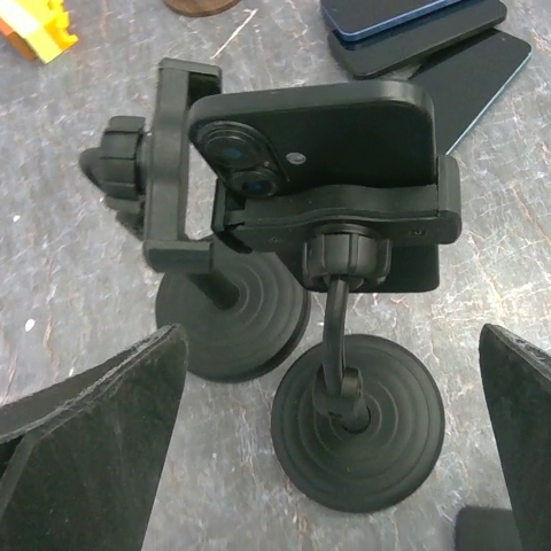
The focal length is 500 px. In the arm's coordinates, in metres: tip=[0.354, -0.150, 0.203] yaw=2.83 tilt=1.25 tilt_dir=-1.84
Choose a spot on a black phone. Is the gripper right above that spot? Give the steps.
Black phone: at (288, 140)
Where the gripper would land: (344, 353)
Error right in the image ≈ -0.008 m
Error up in the image ≈ 0.049 m
Image right, in the arm's axes = (cos(yaw), sin(yaw)) = (cos(2.83), sin(2.83)) = (-0.952, 0.307)
Image up, in the arm's axes = (-sin(yaw), cos(yaw)) = (-0.307, -0.952)
Move = error right × image right + error up × image up = -0.008 × (-0.952, 0.307) + 0.049 × (-0.307, -0.952) = (-0.007, -0.049) m
Goal = tip + move = (0.354, -0.150) + (-0.007, -0.049) = (0.347, -0.199) m
Length of the move = √((-0.007)² + (-0.049)²) = 0.049 m
Lined up (within 0.02 m)? 0.049 ≥ 0.02, so no
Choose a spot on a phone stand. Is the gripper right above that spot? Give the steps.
Phone stand: at (231, 295)
Where the gripper would land: (344, 353)
Error right in the image ≈ -0.097 m
Error up in the image ≈ 0.074 m
Image right, in the arm's axes = (cos(yaw), sin(yaw)) = (cos(2.83), sin(2.83)) = (-0.952, 0.307)
Image up, in the arm's axes = (-sin(yaw), cos(yaw)) = (-0.307, -0.952)
Move = error right × image right + error up × image up = -0.097 × (-0.952, 0.307) + 0.074 × (-0.307, -0.952) = (0.070, -0.100) m
Goal = tip + move = (0.354, -0.150) + (0.070, -0.100) = (0.424, -0.250) m
Length of the move = √(0.070² + (-0.100)²) = 0.122 m
Lined up (within 0.02 m)? 0.122 ≥ 0.02, so no
